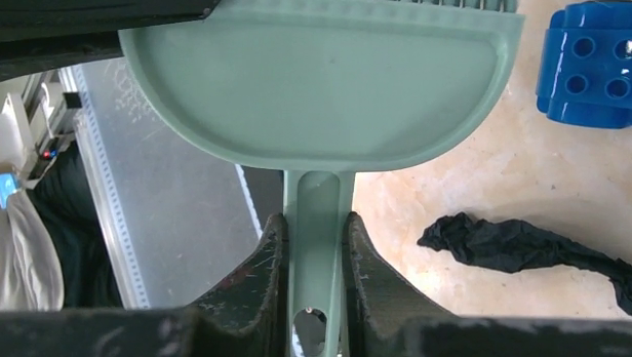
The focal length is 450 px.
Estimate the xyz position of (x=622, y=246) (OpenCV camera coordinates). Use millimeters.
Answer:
(160, 36, 224)

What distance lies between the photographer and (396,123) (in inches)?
5.02

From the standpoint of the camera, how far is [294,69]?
123mm

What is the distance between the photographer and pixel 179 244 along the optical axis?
1.928 feet

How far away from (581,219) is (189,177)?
42.2 cm

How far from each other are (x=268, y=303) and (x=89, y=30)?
0.084 metres

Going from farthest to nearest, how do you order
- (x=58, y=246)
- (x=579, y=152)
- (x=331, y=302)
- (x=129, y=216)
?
1. (x=58, y=246)
2. (x=129, y=216)
3. (x=579, y=152)
4. (x=331, y=302)

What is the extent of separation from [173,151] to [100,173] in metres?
0.288

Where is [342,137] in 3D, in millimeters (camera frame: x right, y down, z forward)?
(8, -12, 130)

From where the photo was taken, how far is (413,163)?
0.133 meters

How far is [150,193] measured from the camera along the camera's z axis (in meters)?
0.627

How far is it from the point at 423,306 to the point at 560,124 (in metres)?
0.198

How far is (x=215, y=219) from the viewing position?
508 millimetres

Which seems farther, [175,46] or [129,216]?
[129,216]

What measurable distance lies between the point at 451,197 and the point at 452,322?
0.263 metres

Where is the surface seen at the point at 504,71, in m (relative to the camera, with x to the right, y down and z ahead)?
(0.052, -0.030, 0.121)

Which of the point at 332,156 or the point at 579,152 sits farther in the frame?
the point at 579,152

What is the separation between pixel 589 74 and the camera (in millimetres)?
188

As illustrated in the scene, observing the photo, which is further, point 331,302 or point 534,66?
point 534,66

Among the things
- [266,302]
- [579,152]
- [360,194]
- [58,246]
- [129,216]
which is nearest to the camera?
[266,302]

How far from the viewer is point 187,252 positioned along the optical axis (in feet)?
1.888

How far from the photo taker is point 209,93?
0.127 meters
